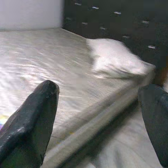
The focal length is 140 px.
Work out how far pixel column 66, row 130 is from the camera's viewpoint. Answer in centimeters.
57.9cm

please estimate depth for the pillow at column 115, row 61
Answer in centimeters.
90.2cm

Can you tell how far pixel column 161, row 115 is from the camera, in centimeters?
7.2cm

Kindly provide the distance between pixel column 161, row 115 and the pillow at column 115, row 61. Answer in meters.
0.862m

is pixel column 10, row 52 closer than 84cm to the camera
no

